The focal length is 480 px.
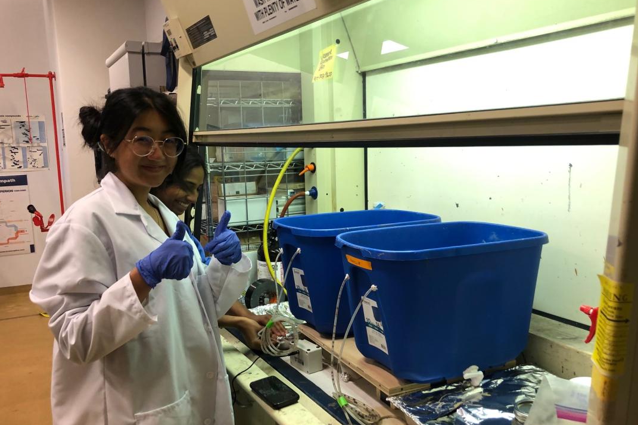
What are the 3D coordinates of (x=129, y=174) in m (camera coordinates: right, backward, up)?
(-0.46, -1.15, 0.09)

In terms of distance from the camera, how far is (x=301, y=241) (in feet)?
4.68

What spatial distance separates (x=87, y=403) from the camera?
1.05m

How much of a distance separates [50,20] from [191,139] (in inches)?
127

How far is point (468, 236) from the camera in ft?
4.83

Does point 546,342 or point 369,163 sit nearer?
point 546,342

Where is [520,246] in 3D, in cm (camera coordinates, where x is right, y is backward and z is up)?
(47, -112, -8)

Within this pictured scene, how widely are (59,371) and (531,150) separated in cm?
138

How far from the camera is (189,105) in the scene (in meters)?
1.83

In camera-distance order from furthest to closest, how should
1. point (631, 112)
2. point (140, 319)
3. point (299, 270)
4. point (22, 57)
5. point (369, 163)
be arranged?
point (22, 57), point (369, 163), point (299, 270), point (140, 319), point (631, 112)

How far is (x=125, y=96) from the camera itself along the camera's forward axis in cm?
114

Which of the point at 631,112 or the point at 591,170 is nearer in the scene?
the point at 631,112

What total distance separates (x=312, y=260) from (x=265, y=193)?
982mm

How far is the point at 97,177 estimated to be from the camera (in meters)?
1.76

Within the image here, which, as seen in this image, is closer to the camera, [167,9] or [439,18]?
[439,18]

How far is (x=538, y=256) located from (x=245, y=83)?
1.28 m

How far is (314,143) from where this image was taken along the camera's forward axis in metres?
1.20

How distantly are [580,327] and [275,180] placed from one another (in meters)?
1.38

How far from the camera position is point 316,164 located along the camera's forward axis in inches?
86.0

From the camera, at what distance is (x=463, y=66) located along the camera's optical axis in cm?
154

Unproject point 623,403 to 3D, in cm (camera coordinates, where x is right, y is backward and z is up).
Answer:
(26, -42, -17)

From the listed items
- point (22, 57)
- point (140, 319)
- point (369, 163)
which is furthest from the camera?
point (22, 57)

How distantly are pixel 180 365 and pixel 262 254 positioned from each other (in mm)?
970
